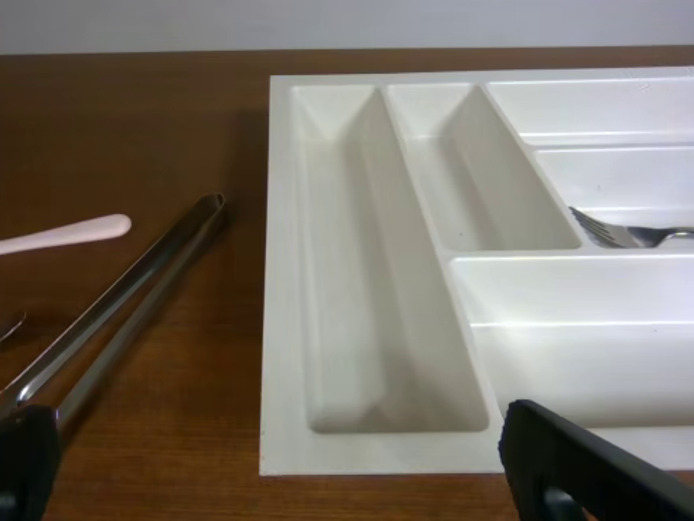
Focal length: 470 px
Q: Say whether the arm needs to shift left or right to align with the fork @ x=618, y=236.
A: right
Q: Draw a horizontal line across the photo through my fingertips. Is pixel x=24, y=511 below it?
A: yes
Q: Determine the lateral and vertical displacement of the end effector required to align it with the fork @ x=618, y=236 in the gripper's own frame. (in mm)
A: 233 right / 55 down
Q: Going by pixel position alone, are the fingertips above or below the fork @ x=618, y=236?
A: below
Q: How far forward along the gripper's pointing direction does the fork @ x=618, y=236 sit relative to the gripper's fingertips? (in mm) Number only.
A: 229
